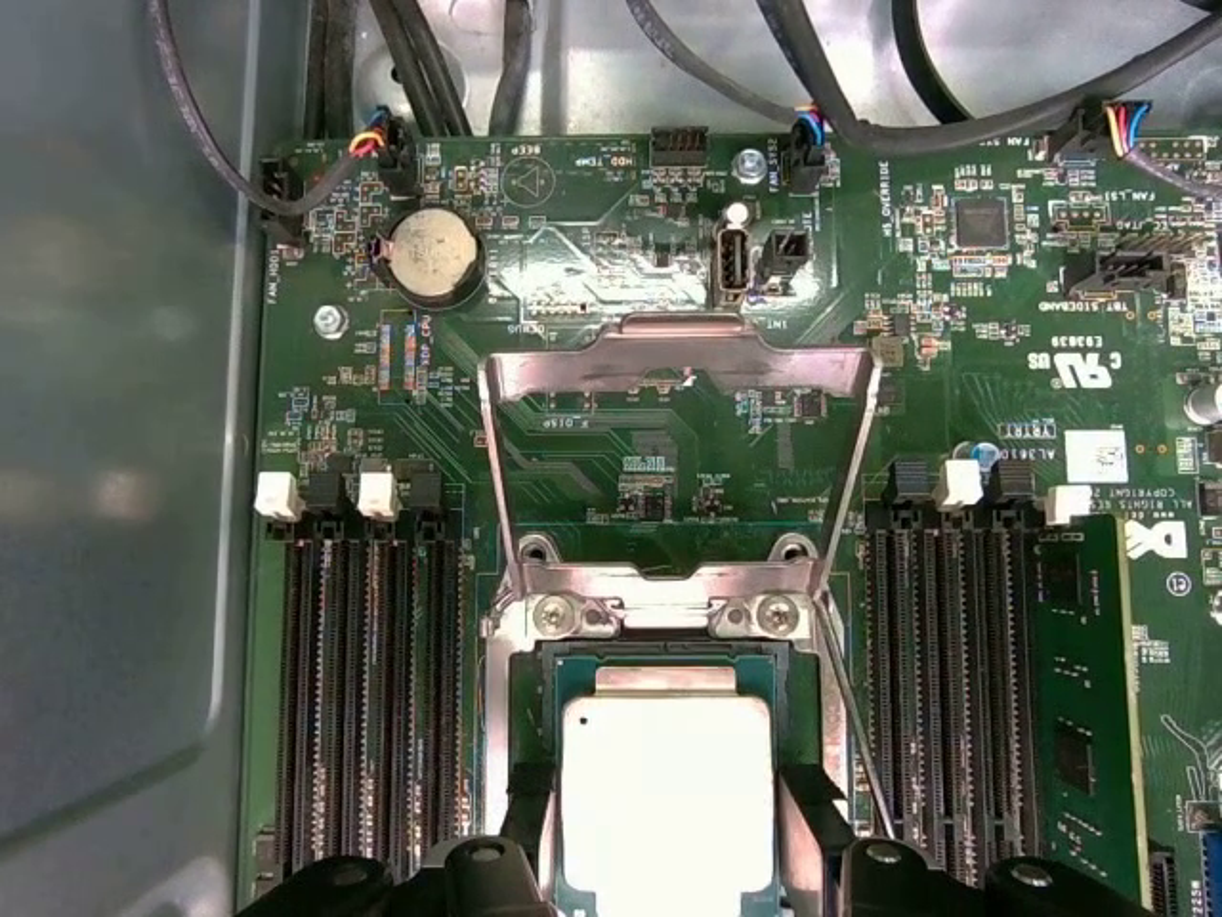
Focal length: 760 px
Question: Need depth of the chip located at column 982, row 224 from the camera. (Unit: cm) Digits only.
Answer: 16.8

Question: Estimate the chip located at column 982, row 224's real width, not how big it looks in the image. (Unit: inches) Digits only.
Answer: 0.5

